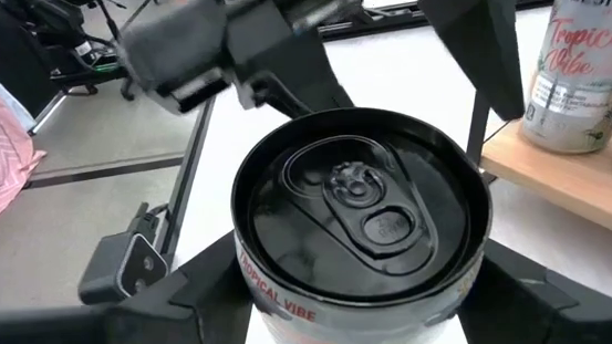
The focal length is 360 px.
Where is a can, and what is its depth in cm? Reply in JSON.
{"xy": [362, 206], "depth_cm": 7.8}
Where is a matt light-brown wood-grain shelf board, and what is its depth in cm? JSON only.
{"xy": [579, 180], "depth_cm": 21.9}
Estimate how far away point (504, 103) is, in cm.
16.3
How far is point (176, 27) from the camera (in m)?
0.095
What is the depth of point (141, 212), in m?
0.254
